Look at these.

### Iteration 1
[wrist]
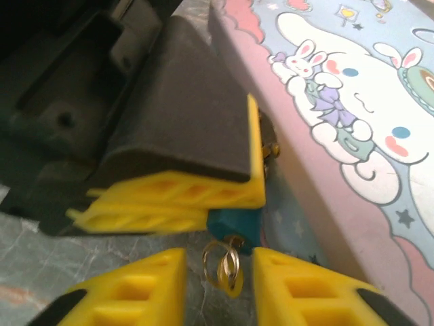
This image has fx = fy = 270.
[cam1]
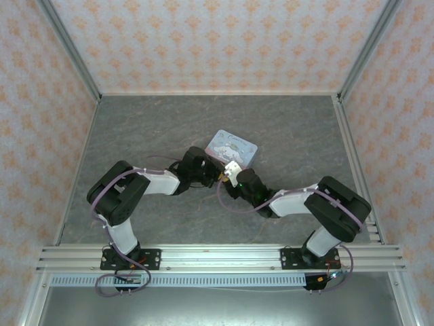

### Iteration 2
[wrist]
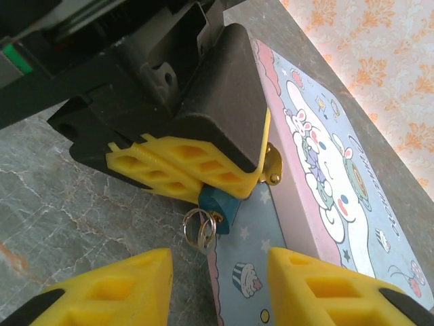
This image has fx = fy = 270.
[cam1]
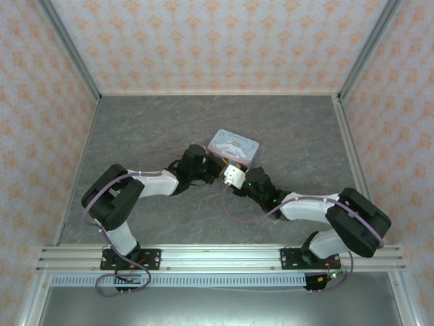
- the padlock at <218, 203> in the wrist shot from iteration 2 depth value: 0.107 metres
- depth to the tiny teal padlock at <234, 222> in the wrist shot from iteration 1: 0.091 metres
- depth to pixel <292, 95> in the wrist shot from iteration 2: 0.177 metres
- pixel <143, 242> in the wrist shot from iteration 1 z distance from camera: 0.140 metres
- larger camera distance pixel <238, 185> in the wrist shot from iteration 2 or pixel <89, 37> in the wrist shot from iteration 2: Pixel <238, 185> in the wrist shot from iteration 2
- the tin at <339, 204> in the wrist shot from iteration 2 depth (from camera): 0.147 metres
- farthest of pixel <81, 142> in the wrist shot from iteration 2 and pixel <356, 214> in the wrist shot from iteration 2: Pixel <356, 214> in the wrist shot from iteration 2
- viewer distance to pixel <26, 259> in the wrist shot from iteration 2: 0.134 metres
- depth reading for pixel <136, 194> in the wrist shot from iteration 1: 0.065 metres
